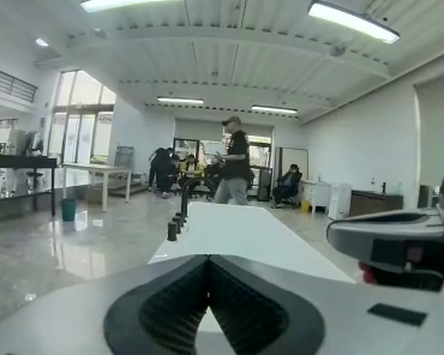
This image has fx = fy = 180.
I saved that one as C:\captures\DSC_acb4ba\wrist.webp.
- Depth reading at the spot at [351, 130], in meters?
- roughly 3.78 m
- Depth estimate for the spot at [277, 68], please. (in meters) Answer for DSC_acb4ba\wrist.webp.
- roughly 3.10 m
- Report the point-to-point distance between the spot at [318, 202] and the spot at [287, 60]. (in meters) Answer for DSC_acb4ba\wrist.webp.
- roughly 3.49 m
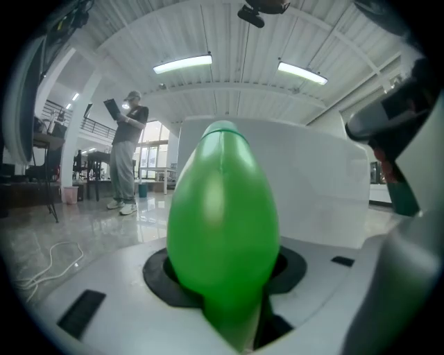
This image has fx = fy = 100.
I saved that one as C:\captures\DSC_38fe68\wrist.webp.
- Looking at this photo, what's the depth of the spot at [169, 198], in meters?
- roughly 2.35 m
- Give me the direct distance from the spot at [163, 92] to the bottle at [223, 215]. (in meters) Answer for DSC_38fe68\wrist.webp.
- roughly 3.62 m
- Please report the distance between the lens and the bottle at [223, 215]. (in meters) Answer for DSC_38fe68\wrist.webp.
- roughly 0.06 m
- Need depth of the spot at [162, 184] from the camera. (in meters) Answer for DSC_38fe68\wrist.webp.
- roughly 3.14 m
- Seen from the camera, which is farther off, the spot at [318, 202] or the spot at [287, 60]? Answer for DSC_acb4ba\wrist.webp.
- the spot at [318, 202]
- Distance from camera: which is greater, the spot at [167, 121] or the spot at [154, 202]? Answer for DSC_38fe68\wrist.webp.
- the spot at [167, 121]
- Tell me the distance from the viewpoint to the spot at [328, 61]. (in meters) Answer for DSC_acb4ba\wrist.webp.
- roughly 2.58 m
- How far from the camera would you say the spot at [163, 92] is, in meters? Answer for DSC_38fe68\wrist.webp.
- roughly 2.20 m
